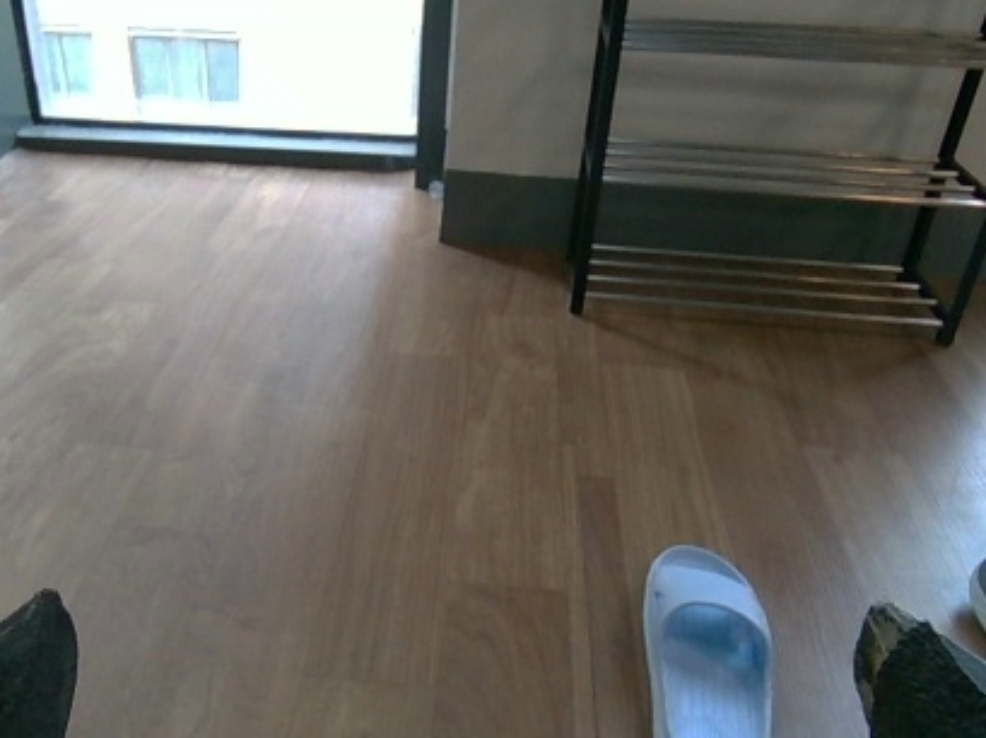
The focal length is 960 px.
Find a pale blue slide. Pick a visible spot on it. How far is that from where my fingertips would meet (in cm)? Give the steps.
Where the fingertips would meet: pixel (453, 624), depth ≈ 10.2 cm
Pale blue slide: pixel (709, 666), depth ≈ 69.5 cm
Forward = object depth − fingertip depth = 69.5 − 10.2 = 59.3 cm
Right of the fingertips ≈ 23.9 cm
Down from the fingertips ≈ 15.6 cm
Distance = √(forward² + right² + down²) = √(59.3² + 23.9² + 15.6²) = 65.8 cm
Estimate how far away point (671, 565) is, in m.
0.758
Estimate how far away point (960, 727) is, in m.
0.082
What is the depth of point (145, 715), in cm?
69.7
